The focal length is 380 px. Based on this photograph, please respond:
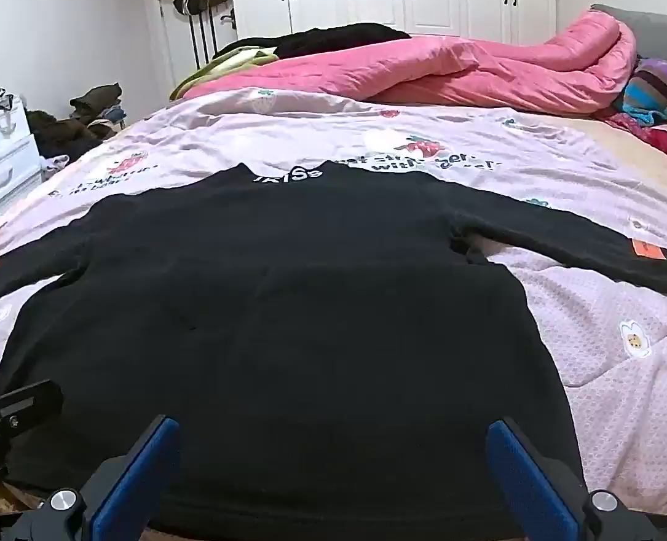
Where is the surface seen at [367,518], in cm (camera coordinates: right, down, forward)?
(1.6, 11.3, 14.5)

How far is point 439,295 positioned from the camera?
0.24m

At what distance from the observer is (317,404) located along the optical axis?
191 millimetres

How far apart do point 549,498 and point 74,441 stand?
0.803 feet

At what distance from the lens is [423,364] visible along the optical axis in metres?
0.20

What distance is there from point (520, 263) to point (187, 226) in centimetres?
32.3

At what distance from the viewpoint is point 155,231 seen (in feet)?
1.21

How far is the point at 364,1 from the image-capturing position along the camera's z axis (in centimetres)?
218.6

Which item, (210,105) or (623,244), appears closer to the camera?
(623,244)

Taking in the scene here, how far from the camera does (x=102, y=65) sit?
2164mm

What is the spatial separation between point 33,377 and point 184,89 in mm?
1296

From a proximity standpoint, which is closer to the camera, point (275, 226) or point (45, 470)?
point (45, 470)

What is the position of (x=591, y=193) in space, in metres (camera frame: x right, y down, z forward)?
(0.361, -0.120, 0.434)

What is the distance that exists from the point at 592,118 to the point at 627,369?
4.222 feet

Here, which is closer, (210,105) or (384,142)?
(384,142)

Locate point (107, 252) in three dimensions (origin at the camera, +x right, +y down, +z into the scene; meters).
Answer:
(-0.239, -0.025, 0.349)

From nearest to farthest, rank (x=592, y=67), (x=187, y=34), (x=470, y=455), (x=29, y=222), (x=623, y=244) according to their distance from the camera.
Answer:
(x=470, y=455), (x=623, y=244), (x=29, y=222), (x=592, y=67), (x=187, y=34)

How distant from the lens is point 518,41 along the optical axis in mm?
2225

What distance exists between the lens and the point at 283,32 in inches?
92.69

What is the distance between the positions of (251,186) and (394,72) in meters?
0.69

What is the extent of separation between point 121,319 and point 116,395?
7.1 cm

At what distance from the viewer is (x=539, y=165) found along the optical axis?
0.53m

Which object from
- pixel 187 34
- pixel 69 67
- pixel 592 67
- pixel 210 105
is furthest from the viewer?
pixel 187 34
